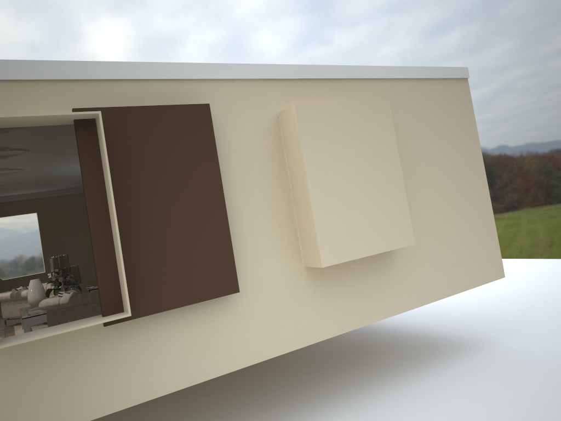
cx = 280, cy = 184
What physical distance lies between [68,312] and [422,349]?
4.09m

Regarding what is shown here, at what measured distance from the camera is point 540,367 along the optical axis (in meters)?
4.60

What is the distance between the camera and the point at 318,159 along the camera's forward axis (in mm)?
4034

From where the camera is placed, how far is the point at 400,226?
4.39m

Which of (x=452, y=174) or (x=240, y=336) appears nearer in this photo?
(x=240, y=336)

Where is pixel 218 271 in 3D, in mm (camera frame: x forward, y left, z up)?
(3638, 462, -653)

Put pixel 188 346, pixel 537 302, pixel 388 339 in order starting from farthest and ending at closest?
pixel 537 302, pixel 388 339, pixel 188 346

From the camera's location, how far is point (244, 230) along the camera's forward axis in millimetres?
3924

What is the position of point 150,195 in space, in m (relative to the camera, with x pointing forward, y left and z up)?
(3.46, 0.92, -0.08)

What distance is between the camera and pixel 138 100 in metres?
3.63

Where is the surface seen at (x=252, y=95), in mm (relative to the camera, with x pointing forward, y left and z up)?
(4124, 235, 755)

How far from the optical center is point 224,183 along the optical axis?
153 inches

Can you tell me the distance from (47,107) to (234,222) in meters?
1.59

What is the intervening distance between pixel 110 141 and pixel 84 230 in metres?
8.65

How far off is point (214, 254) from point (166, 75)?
1.42m

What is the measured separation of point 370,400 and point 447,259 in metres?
1.61

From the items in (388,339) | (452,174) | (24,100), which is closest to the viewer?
(24,100)

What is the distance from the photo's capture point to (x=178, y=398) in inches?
213

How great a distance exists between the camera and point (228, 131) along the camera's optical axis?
397 centimetres

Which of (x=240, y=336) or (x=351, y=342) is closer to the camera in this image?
(x=240, y=336)

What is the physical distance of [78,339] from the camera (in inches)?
127

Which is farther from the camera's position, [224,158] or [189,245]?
[224,158]

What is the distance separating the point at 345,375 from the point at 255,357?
1.82 m
